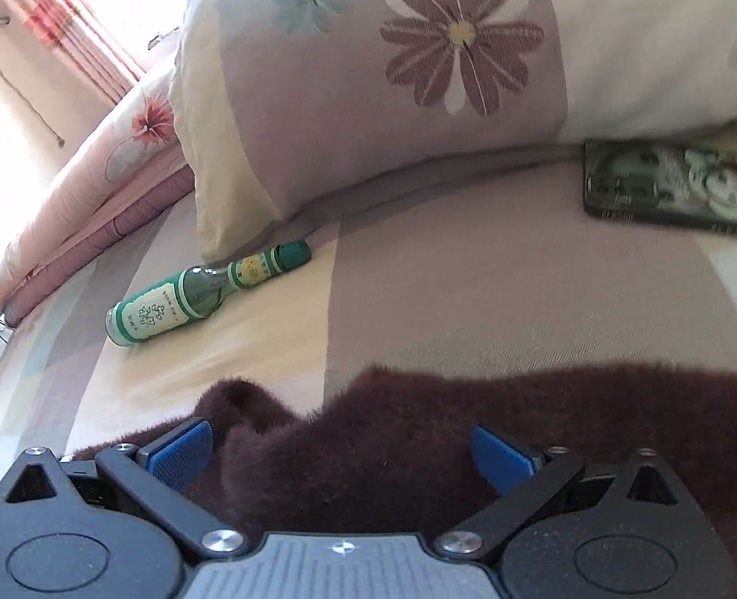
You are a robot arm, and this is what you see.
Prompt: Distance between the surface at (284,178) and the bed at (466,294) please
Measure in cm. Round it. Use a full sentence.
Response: From the surface at (284,178) to the bed at (466,294) it is 17 centimeters.

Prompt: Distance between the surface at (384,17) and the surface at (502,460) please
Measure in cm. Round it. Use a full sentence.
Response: From the surface at (384,17) to the surface at (502,460) it is 26 centimeters.

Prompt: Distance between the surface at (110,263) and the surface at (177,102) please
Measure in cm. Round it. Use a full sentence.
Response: From the surface at (110,263) to the surface at (177,102) it is 40 centimeters.

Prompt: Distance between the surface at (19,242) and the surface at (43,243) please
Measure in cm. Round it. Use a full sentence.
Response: From the surface at (19,242) to the surface at (43,243) it is 10 centimeters.

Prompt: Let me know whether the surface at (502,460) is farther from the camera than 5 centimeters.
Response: Yes.

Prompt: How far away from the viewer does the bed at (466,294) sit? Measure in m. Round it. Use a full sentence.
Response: The bed at (466,294) sits 0.23 meters from the camera.

